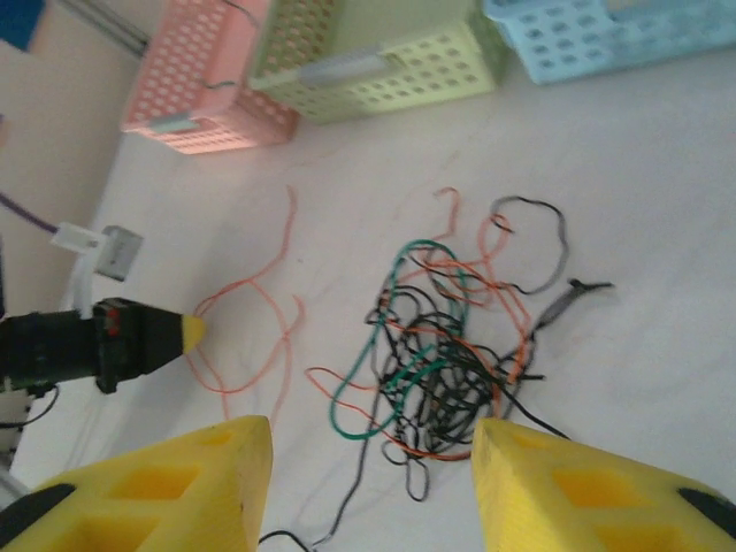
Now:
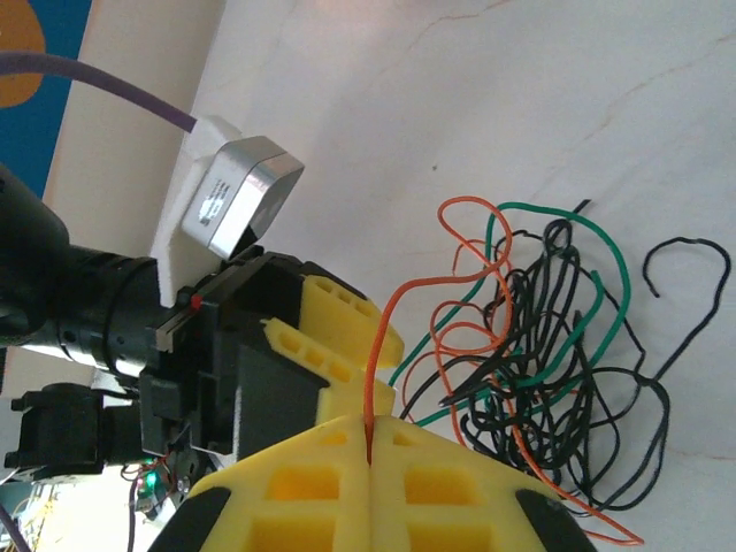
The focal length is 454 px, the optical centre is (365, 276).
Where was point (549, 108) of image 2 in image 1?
[365, 213]
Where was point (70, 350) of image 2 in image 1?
moved
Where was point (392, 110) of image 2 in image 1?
[264, 229]
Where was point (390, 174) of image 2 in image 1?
[268, 273]
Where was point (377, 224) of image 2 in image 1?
[263, 311]
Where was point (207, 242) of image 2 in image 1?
moved
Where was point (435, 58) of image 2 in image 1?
[289, 191]
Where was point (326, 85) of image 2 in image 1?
[209, 218]
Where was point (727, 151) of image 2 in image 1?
[458, 222]
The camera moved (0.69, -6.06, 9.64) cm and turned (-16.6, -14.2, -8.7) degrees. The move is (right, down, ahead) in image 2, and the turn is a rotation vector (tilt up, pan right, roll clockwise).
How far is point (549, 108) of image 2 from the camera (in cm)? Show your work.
In image 1: (365, 213)
Lens distortion: small
Corrected for the turn = (365, 213) rotated by (16.6, 14.2, 8.7) degrees = (507, 74)
Parallax in x = 507 - 549 = -42 px
Pixels from centre = 507 - 365 = 142 px
Depth = (focal length × move right - pixels from centre × move ahead) / parallax = (454 × 0.69 - 142 × 9.64) / (-42) = (313.26 - 1368.88) / (-42) = -1055.62 / (-42) = 25.1 cm
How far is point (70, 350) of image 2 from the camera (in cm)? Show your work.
In image 1: it moved, so can't triangulate
Depth ≈ 20.4 cm
